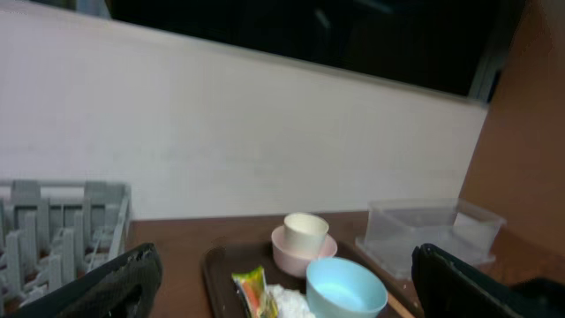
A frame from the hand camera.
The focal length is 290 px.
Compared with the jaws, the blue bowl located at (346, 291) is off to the right.
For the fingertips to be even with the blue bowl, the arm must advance 25 cm.
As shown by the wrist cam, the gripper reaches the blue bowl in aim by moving down.
